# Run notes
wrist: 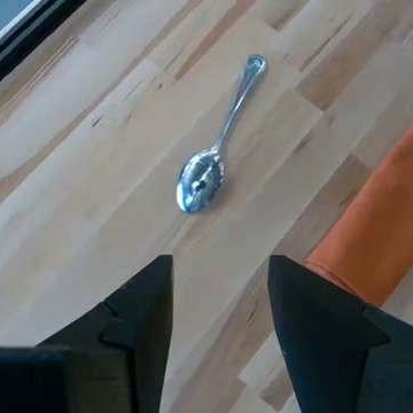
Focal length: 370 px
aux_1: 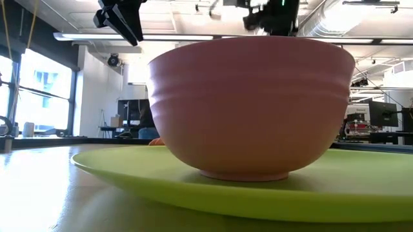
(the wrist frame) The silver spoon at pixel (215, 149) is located 10.5 inches from the end effector's fingertips.
